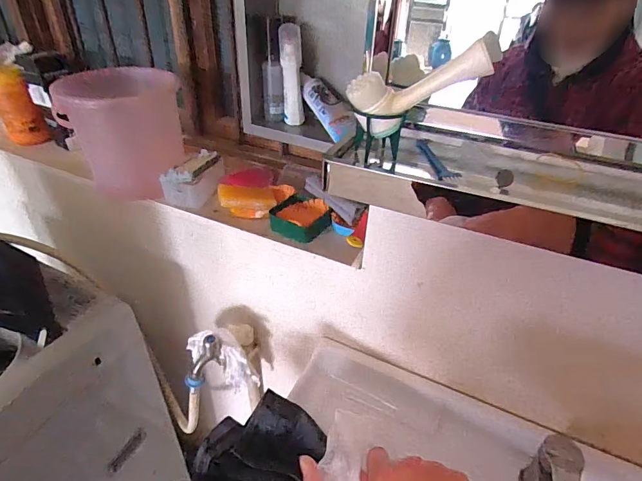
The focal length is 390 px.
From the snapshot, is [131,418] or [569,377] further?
[131,418]

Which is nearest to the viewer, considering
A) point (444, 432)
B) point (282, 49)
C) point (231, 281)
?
point (282, 49)

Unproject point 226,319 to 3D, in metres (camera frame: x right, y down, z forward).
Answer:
(-0.188, 0.159, 0.775)

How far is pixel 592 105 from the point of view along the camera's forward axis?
0.713m

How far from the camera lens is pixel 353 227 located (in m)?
0.605

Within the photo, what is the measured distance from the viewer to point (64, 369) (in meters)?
0.581

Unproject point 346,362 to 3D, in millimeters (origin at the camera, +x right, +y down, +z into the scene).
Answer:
(44, 209, 667)

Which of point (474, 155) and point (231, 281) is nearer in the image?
point (474, 155)

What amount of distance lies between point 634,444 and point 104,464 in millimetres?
873

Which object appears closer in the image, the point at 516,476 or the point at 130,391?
the point at 516,476

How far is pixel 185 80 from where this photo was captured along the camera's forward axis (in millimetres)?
688

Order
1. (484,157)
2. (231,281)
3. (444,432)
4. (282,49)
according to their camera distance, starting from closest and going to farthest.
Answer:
(484,157), (282,49), (444,432), (231,281)

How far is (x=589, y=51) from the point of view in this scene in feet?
2.210

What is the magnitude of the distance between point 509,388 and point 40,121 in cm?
91.4

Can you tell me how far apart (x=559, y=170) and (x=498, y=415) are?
15.89 inches

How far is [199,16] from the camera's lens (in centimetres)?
62.2

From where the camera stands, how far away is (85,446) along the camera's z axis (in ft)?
2.199

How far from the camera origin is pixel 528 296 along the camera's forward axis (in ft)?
1.527

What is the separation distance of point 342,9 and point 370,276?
388 mm

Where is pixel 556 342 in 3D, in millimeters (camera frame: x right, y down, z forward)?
(320, 139, 527)

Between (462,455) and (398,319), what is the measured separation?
0.737 ft

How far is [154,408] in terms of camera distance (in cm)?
79.4

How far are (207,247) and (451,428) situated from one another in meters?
0.499
